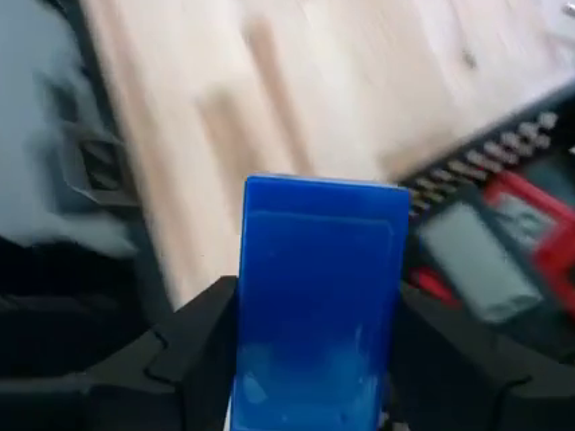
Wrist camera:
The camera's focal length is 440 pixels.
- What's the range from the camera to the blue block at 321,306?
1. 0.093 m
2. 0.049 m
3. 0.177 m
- 1.
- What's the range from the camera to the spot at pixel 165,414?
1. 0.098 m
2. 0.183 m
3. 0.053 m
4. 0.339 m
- 3.
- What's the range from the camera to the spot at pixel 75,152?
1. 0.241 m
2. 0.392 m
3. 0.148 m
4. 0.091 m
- 1.
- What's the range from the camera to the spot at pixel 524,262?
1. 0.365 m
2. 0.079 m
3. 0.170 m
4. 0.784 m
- 3.
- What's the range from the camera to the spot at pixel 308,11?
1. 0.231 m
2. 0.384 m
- 1.
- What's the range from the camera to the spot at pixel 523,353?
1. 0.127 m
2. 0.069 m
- 2.
